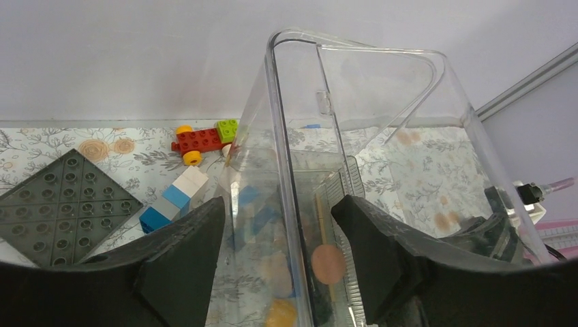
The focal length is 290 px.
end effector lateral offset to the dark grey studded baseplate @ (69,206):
left by 29 cm
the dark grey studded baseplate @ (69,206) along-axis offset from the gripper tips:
12 cm
